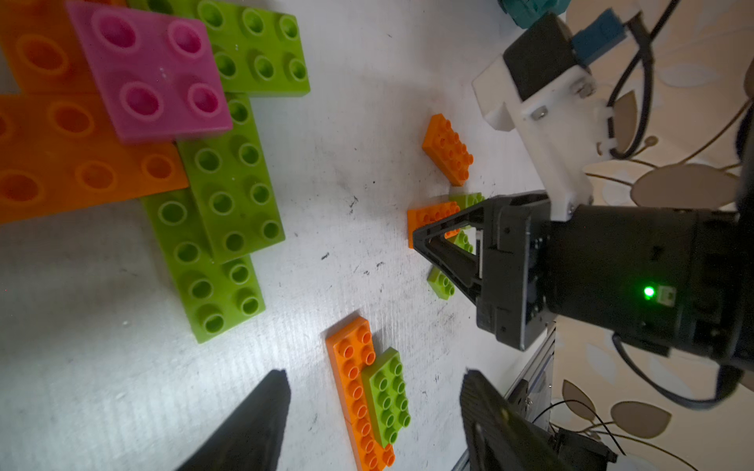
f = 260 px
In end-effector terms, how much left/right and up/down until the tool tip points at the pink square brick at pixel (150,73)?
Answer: left: 6.5 centimeters, up: 9.3 centimeters
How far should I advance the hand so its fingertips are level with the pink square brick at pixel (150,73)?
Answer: ~2.5 centimeters
